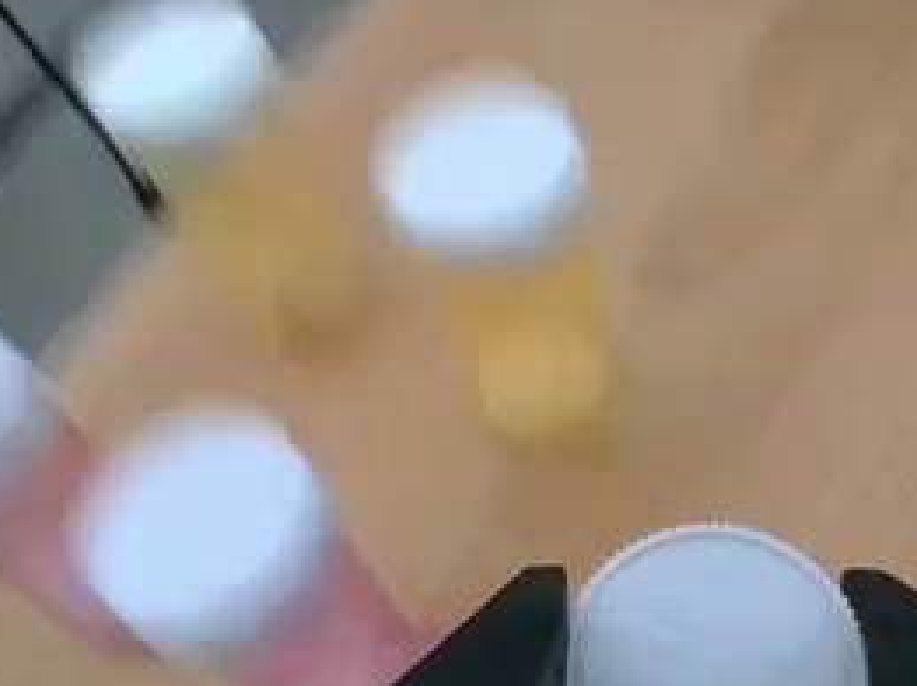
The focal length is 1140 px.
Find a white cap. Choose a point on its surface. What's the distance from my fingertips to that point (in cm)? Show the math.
Where the fingertips would meet: pixel (706, 639), depth ≈ 11.0 cm
White cap: pixel (477, 162), depth ≈ 14.4 cm
Forward = object depth − fingertip depth = 14.4 − 11.0 = 3.4 cm
Right of the fingertips ≈ -2.6 cm
Down from the fingertips ≈ -5.4 cm
Total distance = √(forward² + right² + down²) = √(3.4² + (-2.6)² + (-5.4)²) = 6.9 cm
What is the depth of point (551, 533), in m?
0.188
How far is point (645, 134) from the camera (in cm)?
22.9
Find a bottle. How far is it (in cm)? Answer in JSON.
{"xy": [176, 57], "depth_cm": 16.2}
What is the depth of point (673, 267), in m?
0.212
